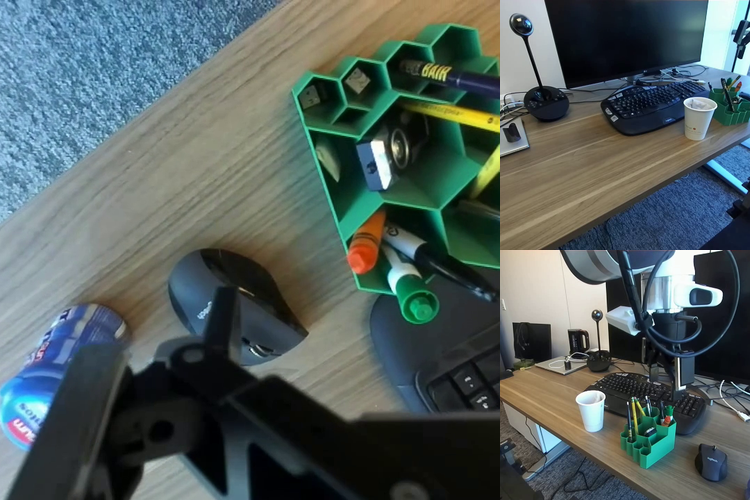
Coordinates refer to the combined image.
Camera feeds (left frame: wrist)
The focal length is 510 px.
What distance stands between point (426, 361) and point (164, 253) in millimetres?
200

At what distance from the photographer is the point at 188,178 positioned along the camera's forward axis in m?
0.343

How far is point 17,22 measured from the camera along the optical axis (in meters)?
1.003

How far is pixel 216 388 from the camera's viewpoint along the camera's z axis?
0.333 ft

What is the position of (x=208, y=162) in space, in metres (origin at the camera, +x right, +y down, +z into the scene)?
(-0.027, -0.058, 0.338)

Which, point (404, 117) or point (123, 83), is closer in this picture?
point (404, 117)

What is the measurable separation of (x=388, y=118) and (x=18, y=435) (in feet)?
0.905

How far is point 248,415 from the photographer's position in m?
0.089

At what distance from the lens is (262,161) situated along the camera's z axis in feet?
1.099

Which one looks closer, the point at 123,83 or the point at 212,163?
the point at 212,163

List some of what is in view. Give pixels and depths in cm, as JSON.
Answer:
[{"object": "orange crayon", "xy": [365, 243], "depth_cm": 24.3}]

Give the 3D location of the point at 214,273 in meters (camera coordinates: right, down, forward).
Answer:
(-0.023, 0.015, 0.341)

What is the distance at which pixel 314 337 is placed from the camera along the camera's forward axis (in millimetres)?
382

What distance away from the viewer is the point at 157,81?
102.0 cm

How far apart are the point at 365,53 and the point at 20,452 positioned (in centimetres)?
41.1

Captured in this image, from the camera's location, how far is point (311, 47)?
1.007 ft

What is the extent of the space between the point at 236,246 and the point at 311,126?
0.118 metres
